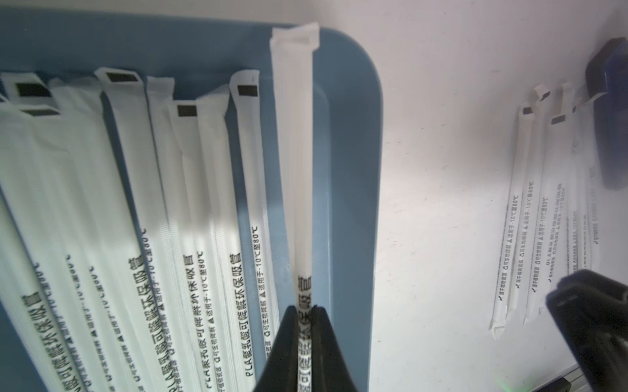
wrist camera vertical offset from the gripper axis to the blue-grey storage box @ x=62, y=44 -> To line the gripper up with the blue-grey storage box in its own frame, it must move 97 mm up.
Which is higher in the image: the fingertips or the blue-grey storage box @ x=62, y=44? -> The blue-grey storage box @ x=62, y=44 is higher in the image.
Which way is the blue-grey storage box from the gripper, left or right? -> To line up with the blue-grey storage box, the gripper must shift left.
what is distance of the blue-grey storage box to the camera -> From where the picture was taken, the blue-grey storage box is about 75 mm away.
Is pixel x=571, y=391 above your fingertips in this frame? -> No.
